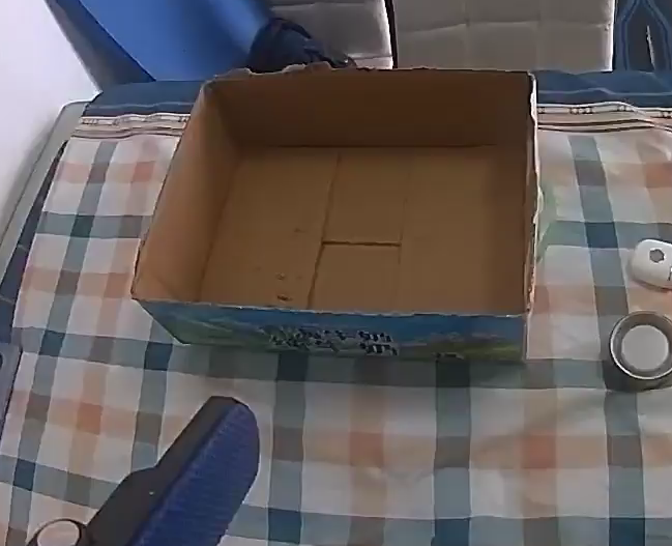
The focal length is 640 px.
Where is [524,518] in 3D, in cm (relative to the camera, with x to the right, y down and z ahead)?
(13.8, 19.7, 46.3)

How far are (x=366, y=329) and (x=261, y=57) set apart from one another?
79.5cm

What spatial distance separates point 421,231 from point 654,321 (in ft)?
0.78

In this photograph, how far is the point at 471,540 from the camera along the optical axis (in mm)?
465

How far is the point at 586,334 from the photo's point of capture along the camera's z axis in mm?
527

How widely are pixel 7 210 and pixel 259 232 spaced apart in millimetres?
421

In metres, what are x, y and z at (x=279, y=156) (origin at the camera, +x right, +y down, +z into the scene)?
(-0.066, -0.126, 0.701)

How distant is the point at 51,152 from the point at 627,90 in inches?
30.43

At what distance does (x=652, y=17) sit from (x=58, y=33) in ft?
4.83

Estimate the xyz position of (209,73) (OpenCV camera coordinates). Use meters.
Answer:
(-0.235, -0.339, 1.071)

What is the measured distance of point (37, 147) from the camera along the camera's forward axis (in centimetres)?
85.7

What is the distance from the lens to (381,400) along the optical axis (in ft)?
1.77

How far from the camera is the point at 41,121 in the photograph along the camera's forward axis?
0.86 meters

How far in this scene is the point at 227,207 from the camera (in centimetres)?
68.1

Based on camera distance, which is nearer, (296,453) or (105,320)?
(296,453)

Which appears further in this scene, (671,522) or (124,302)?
(124,302)

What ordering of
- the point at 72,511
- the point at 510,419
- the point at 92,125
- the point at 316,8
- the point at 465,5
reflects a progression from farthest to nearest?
the point at 316,8 → the point at 465,5 → the point at 92,125 → the point at 72,511 → the point at 510,419

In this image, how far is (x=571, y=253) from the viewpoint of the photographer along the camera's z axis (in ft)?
1.87

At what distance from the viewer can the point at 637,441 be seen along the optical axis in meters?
0.47

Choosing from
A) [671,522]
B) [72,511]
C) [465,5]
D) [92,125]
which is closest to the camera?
[671,522]

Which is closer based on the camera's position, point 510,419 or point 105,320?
point 510,419

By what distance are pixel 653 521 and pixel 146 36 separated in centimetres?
95.2

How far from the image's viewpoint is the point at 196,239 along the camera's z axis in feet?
2.06
